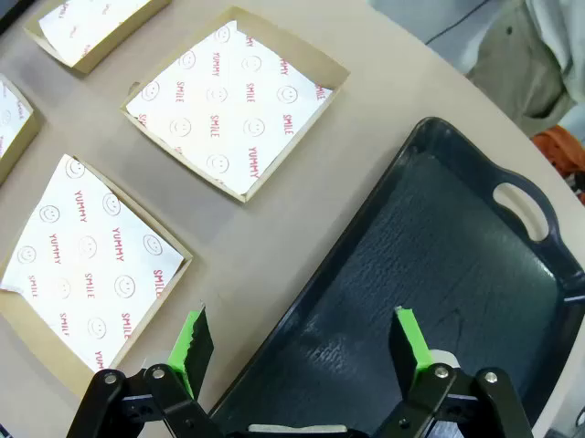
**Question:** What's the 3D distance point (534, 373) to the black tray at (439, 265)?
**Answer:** about 0.177 m

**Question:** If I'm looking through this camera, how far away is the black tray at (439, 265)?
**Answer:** about 0.262 m

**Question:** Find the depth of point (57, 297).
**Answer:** about 0.218 m

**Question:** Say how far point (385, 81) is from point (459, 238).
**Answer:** about 0.161 m

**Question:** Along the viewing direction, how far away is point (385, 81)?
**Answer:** about 0.288 m

